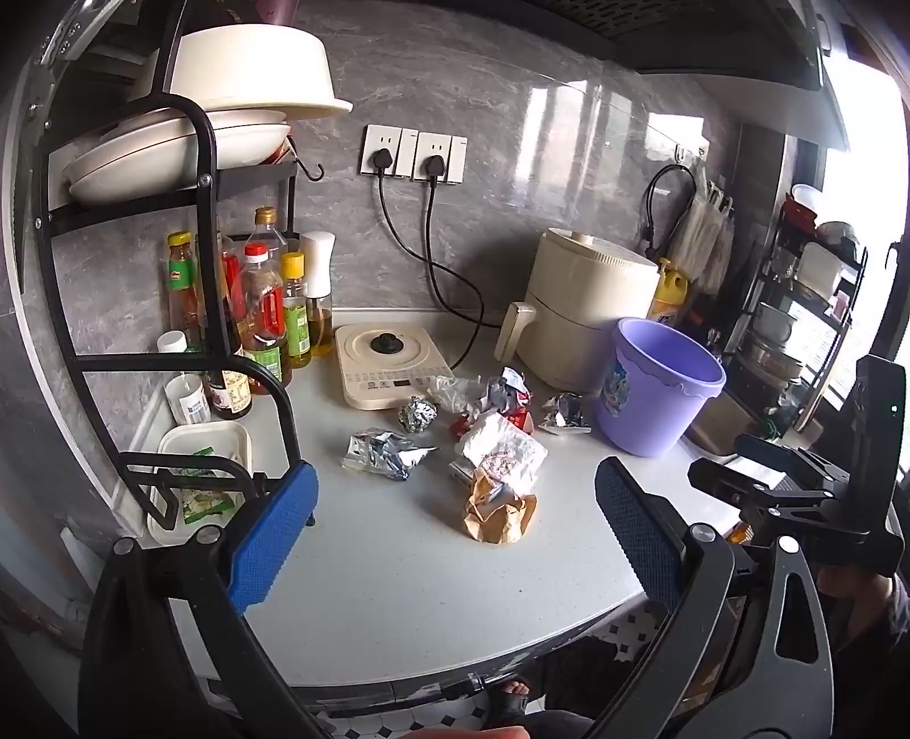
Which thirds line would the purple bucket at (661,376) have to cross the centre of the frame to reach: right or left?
left
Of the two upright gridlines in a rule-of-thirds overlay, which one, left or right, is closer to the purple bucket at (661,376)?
right
